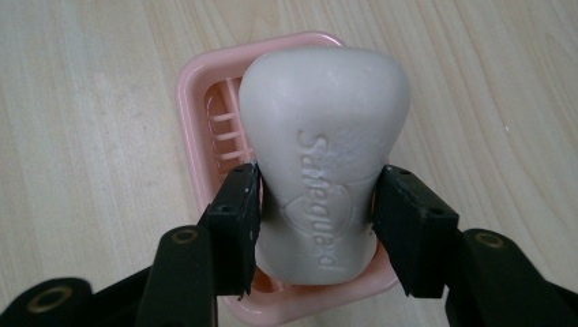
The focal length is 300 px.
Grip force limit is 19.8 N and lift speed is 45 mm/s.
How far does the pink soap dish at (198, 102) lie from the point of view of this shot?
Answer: 131 mm
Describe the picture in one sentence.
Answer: A black two-fingered gripper holds a white Safeguard soap bar over a pink slotted dish on a light wood-grain surface.
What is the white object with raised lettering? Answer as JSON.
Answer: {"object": "bar of soap"}
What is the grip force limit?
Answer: 19.8 N
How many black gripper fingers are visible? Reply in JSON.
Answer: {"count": 2}
